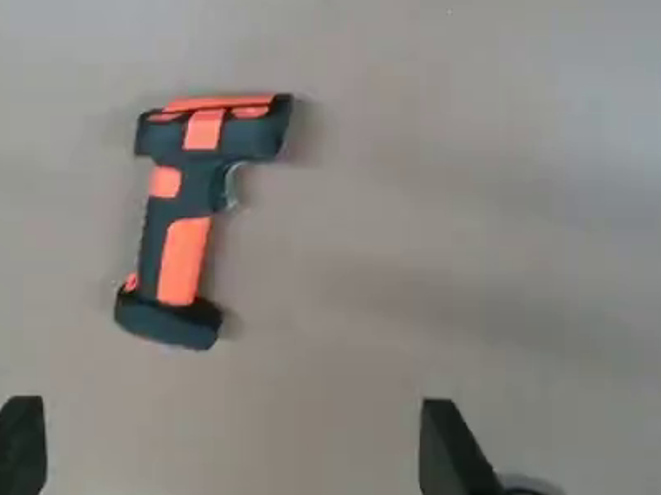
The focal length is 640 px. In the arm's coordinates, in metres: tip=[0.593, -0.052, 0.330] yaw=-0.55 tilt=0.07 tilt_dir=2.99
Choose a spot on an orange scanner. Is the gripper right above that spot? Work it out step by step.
Orange scanner: pixel (195, 141)
Going straight down, the gripper lands at: (294, 202)
Offset right in the image ≈ -0.061 m
Offset up in the image ≈ 0.048 m
Image right, in the arm's axes = (cos(yaw), sin(yaw)) = (cos(-0.55), sin(-0.55)) = (0.853, -0.523)
Image up, in the arm's axes = (-sin(yaw), cos(yaw)) = (0.523, 0.853)
Move = offset right · image right + offset up · image up = -0.061 · (0.853, -0.523) + 0.048 · (0.523, 0.853) = (-0.027, 0.073) m
Goal = tip + move = (0.593, -0.052) + (-0.027, 0.073) = (0.566, 0.021) m
Distance to move = √((-0.027)² + 0.073²) = 0.078 m
Lined up (within 0.02 m)? 0.078 ≥ 0.02, so no
